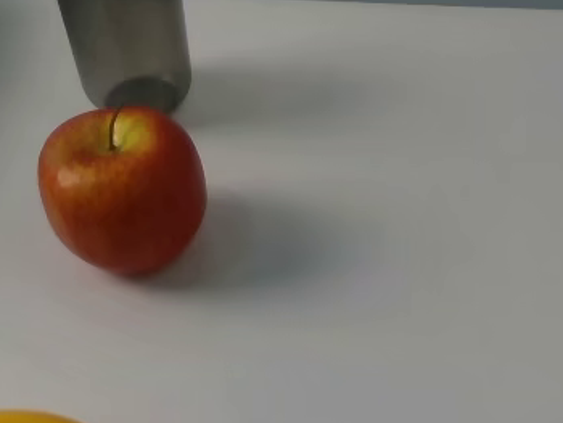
**Determine the additional camera distance of the spot at pixel (330, 127) over the spot at pixel (169, 190). Report lengths in cm. Roughly is fine. Digits only.**
11

**So which is further, the spot at pixel (433, 410) or the spot at pixel (18, 81)?**
spot at pixel (18, 81)

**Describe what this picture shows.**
A red apple with a yellow patch around its stem sits on a white surface in front of a grey metallic-looking cylinder, with the edge of something yellow at the bottom left.

**Could you estimate how far the spot at pixel (552, 388) is from the camera in cm? Roughly is fine. Digits only.**
44

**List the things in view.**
Apple, grey metallic-looking cylinder, part of a yellow object, white surface

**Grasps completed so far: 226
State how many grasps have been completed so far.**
226 grasps

